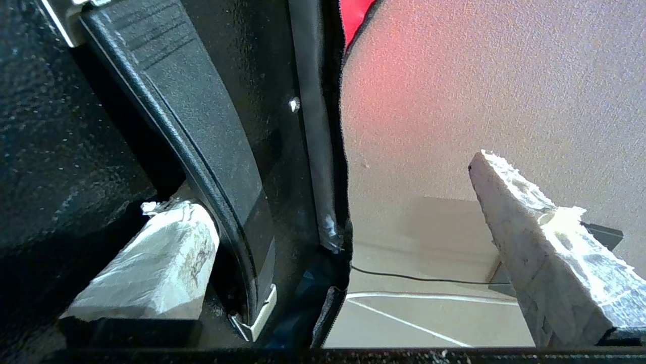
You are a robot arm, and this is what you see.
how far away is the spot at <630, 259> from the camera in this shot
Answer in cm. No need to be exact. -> The spot at <630, 259> sits about 36 cm away.
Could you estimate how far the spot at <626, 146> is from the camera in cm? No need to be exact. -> About 30 cm.
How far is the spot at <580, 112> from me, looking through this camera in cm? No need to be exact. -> I'd estimate 30 cm.
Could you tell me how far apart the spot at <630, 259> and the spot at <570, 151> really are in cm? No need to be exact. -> Close to 16 cm.
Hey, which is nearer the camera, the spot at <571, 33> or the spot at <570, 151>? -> The spot at <571, 33> is closest.
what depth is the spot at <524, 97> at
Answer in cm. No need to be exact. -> 32 cm.
